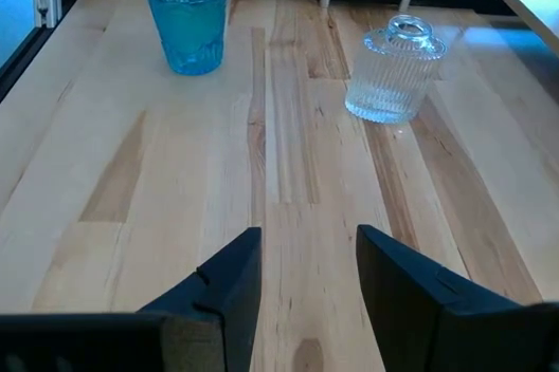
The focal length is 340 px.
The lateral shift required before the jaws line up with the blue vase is 3.3 inches to the left.
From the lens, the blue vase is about 11.3 inches away.
